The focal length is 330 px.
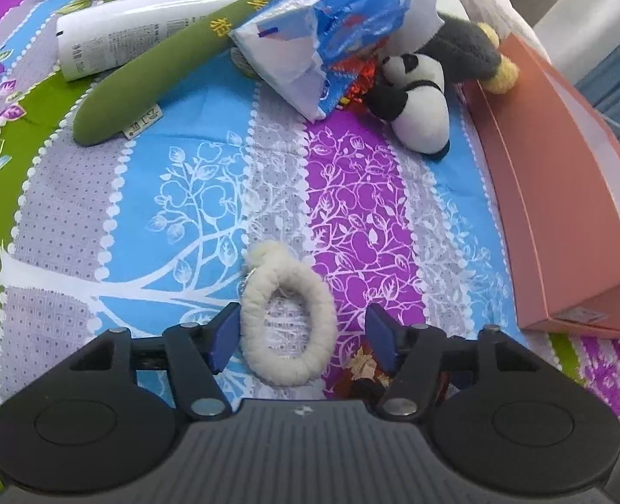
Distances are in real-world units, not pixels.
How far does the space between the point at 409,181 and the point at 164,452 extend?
246 mm

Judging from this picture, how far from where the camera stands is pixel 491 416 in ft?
0.17

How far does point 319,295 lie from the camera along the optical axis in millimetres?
168

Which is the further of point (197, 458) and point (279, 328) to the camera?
point (279, 328)

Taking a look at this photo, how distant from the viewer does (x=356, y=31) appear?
0.18 meters

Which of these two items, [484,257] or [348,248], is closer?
[348,248]

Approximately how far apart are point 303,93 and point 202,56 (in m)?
0.08

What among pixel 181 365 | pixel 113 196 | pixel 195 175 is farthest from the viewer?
pixel 195 175

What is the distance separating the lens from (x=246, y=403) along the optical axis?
0.06 metres

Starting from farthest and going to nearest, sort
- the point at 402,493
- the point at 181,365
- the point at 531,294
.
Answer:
the point at 531,294
the point at 181,365
the point at 402,493

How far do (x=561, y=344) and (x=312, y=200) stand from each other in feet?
0.95

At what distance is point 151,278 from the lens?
0.15m

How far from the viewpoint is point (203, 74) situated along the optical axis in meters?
0.22

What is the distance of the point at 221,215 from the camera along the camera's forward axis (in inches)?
7.23

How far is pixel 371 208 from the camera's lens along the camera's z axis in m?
0.22

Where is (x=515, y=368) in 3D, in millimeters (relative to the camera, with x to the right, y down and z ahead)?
(59, 35, 76)

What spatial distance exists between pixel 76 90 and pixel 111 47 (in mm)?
43

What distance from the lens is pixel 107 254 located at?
5.76 inches

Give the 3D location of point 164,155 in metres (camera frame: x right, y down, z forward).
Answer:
(-0.091, -0.059, 0.182)

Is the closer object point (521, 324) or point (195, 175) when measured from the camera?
point (195, 175)

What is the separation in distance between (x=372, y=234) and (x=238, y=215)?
0.292 ft

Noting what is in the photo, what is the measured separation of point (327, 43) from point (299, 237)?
12.6cm

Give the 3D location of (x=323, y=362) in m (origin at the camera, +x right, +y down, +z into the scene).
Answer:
(0.007, 0.057, 0.161)
